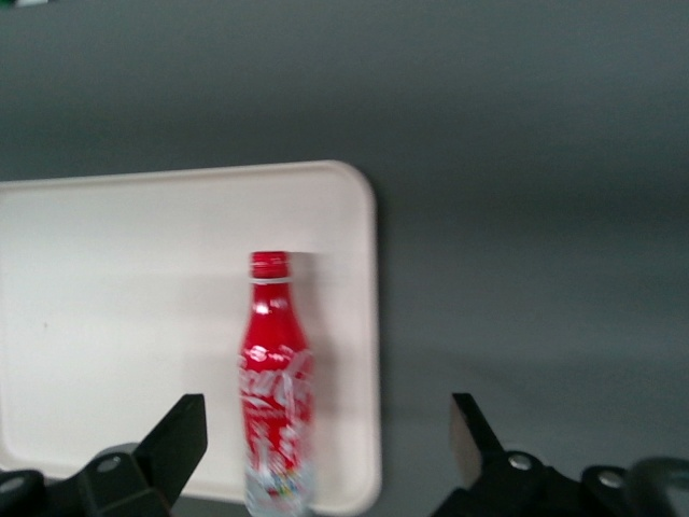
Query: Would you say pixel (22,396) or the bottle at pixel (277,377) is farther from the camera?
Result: Pixel (22,396)
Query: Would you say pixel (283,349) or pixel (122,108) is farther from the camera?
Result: Pixel (122,108)
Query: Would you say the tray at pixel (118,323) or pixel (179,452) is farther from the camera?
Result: The tray at pixel (118,323)
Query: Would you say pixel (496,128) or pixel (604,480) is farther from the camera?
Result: Pixel (496,128)
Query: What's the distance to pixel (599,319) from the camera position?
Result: 288 mm
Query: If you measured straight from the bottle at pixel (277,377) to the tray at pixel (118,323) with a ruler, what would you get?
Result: 178 mm
